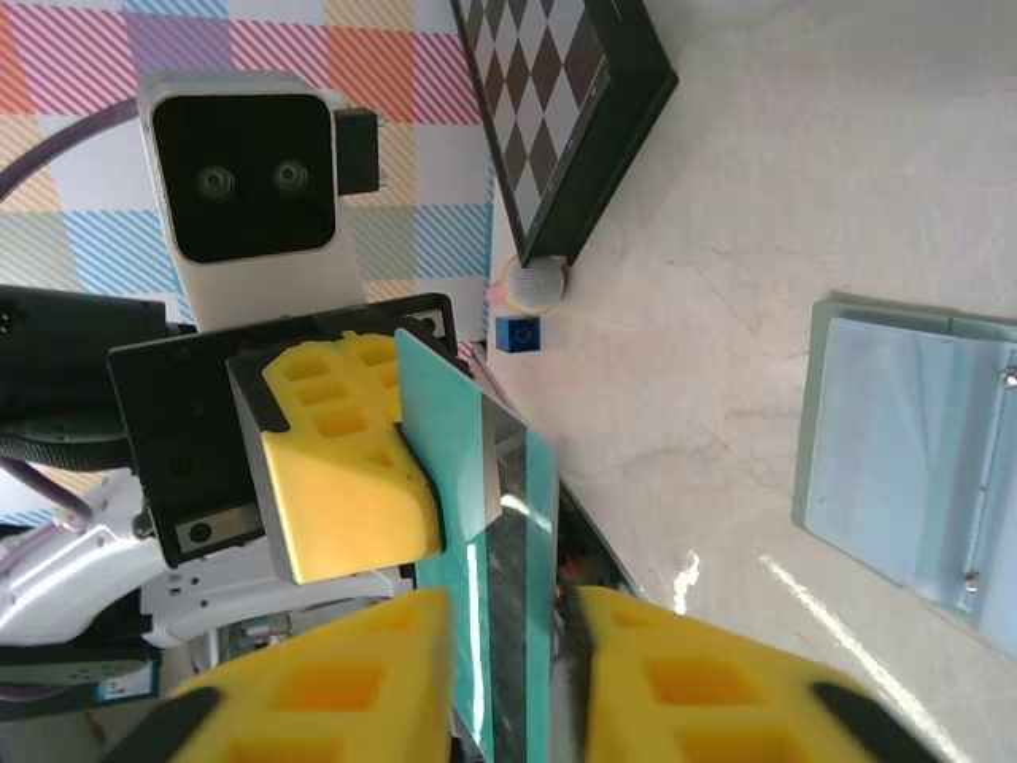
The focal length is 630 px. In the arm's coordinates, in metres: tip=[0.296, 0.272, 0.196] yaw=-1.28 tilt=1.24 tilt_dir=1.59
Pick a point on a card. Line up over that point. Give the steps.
Card: pixel (509, 525)
Going straight down, the gripper lands at: (522, 616)
Gap right in the image ≈ -0.002 m
Gap up in the image ≈ 0.013 m
Image right, in the arm's axes = (cos(yaw), sin(yaw)) = (cos(-1.28), sin(-1.28)) = (0.287, -0.958)
Image up, in the arm's axes = (-sin(yaw), cos(yaw)) = (0.958, 0.287)
Move = gap right · image right + gap up · image up = -0.002 · (0.287, -0.958) + 0.013 · (0.958, 0.287) = (0.012, 0.006) m
Target = tip + move = (0.296, 0.272) + (0.012, 0.006) = (0.308, 0.278) m
Length of the move = √(0.012² + 0.006²) = 0.013 m
Lined up before moving (within 0.02 m)? 0.013 < 0.02, so yes
